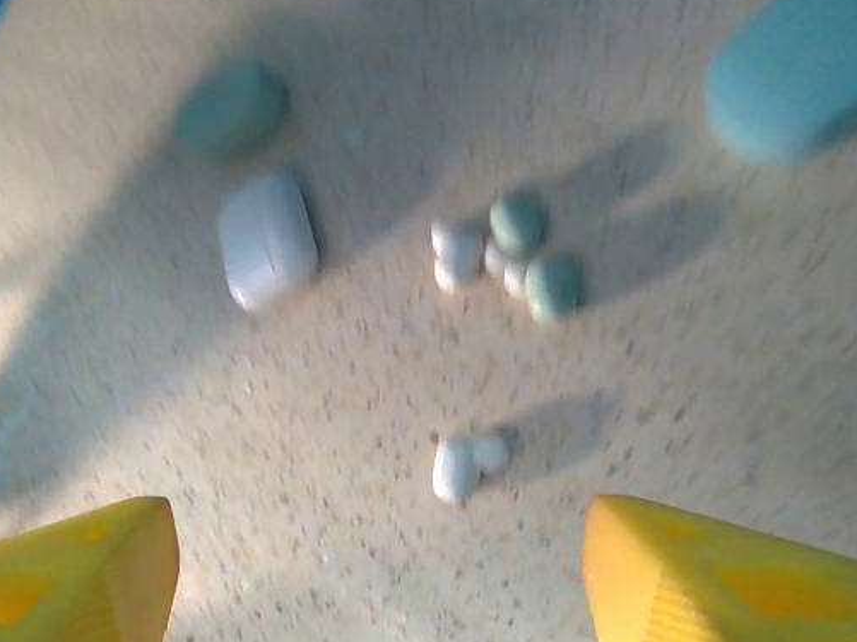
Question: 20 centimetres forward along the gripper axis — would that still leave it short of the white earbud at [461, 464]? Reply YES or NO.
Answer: NO.

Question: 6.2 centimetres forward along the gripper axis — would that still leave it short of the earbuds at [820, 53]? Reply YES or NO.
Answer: YES.

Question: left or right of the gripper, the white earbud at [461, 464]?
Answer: For the white earbud at [461, 464], it's right.

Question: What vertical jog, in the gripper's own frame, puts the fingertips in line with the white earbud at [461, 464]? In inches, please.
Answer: The gripper should go 3 inches down.

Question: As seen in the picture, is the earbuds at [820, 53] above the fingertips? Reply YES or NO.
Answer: YES.

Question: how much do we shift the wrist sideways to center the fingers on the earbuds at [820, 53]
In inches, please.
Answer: Around 5 inches right.

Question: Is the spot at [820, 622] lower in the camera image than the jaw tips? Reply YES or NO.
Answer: YES.

